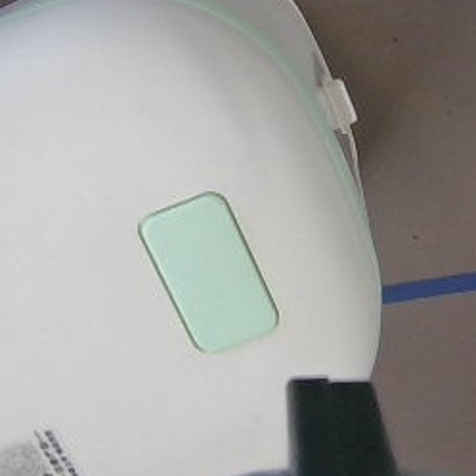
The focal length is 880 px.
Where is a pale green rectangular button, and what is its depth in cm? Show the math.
Pixel: (203, 259)
Edge pixels: (169, 292), (251, 254)
Apparent span = √((251 − 169)² + (292 − 254)²) = 90 px
Physical span ≈ 2.5 cm
Depth = focal length × physical span / apparent span = 880 × 2.5 / 90 = 24.4 cm
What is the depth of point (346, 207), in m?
0.256
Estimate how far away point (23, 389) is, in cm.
25.5
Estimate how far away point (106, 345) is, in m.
0.249
